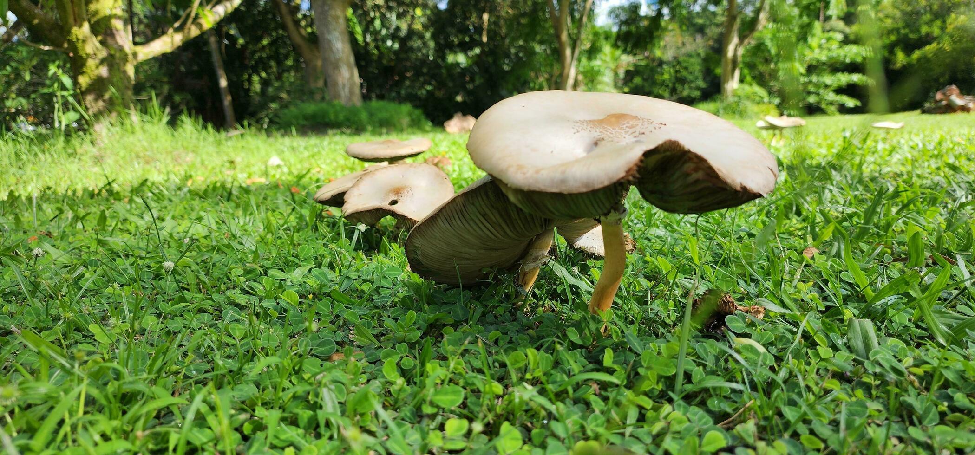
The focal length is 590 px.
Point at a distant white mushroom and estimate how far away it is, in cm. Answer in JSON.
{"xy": [397, 194], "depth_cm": 56.3}
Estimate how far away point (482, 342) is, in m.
0.37
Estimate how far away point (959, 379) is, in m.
0.31
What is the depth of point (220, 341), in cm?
37.2
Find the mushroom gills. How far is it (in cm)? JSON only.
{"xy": [472, 235], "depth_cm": 37.3}
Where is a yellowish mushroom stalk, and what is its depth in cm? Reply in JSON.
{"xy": [609, 262], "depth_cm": 35.9}
